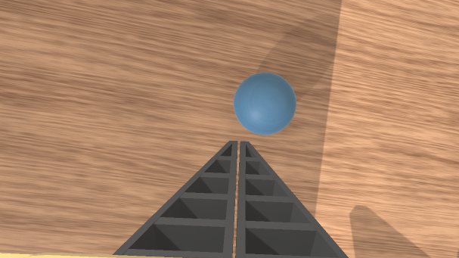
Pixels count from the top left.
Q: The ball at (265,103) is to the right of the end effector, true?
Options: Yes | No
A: Yes
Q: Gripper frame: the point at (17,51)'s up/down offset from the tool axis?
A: 0.4 cm up
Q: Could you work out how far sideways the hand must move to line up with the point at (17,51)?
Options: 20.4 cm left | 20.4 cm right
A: 20.4 cm left
